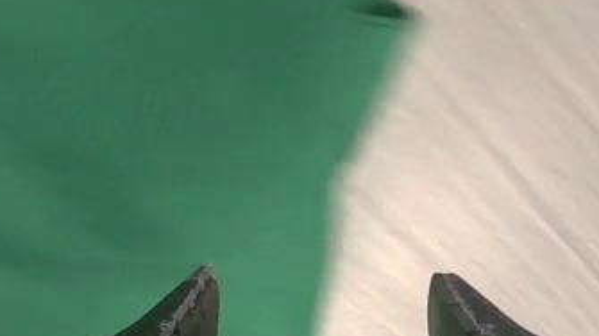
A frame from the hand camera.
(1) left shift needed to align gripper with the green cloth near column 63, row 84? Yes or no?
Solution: Yes
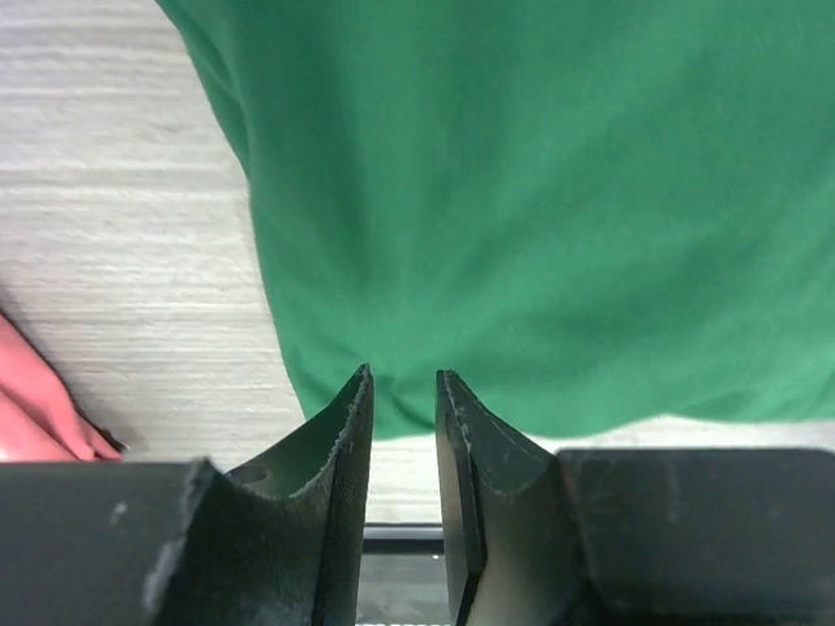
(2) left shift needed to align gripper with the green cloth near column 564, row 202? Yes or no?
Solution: No
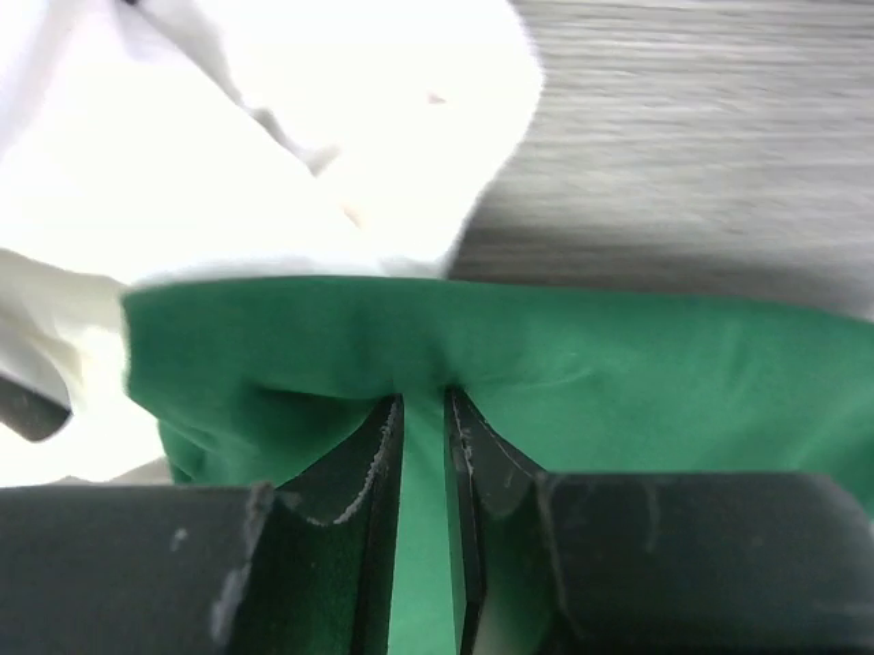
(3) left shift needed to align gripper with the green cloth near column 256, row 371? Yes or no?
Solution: Yes
